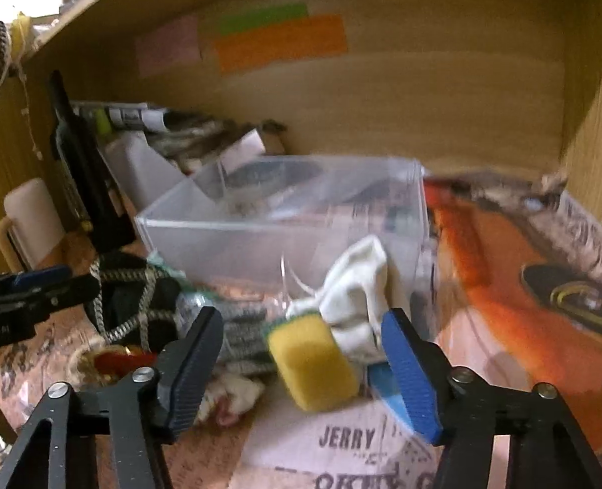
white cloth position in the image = (x=359, y=292)
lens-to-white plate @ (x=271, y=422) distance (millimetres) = not found
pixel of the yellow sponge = (x=312, y=362)
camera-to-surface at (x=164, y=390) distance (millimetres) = 68
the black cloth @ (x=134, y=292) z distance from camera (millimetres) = 211
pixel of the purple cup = no purple cup in view
